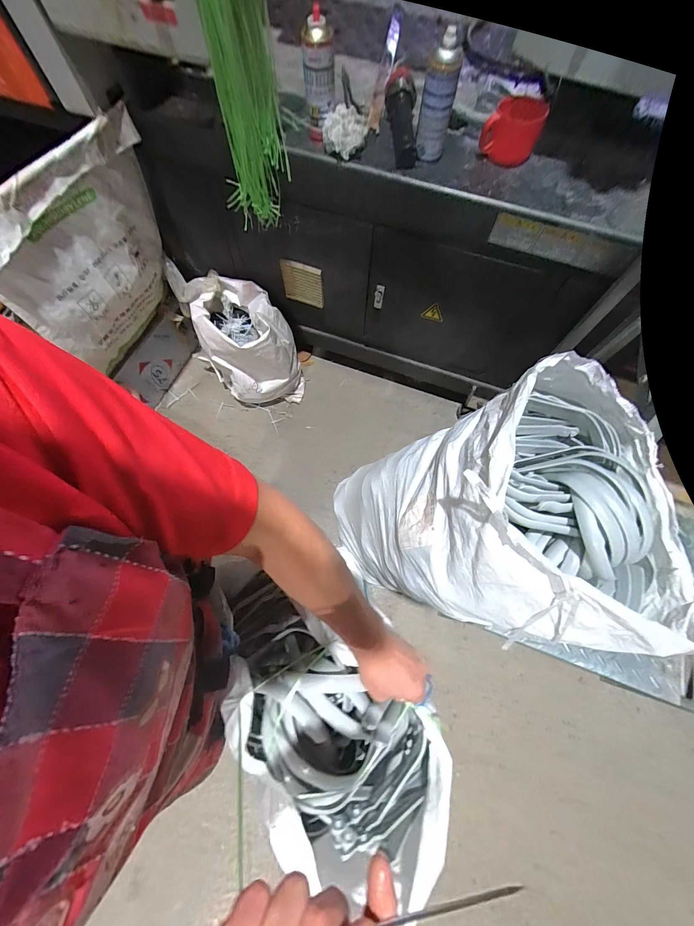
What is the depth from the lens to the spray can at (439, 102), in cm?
63.0
